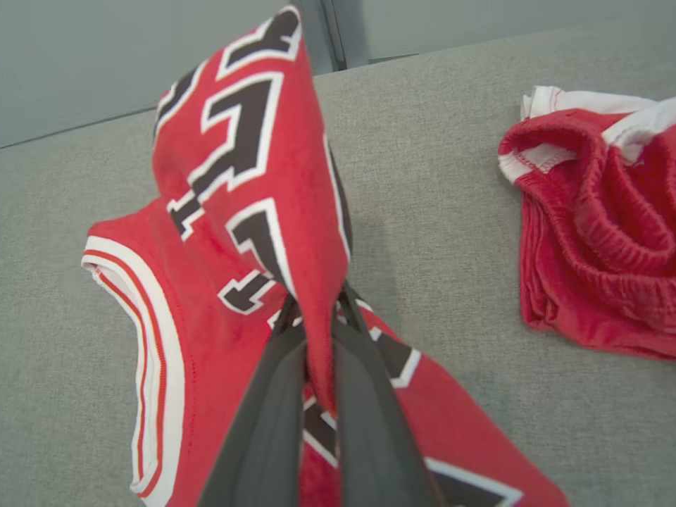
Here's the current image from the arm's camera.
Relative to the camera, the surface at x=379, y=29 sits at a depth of 59.0 centimeters.
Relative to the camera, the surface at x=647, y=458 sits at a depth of 17.3 centimeters.
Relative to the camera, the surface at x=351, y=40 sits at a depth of 60.4 centimeters.
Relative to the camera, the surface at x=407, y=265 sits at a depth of 22.2 centimeters.
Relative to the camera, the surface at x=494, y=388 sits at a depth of 19.3 centimeters.
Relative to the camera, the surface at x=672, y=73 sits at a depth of 23.7 centimeters.
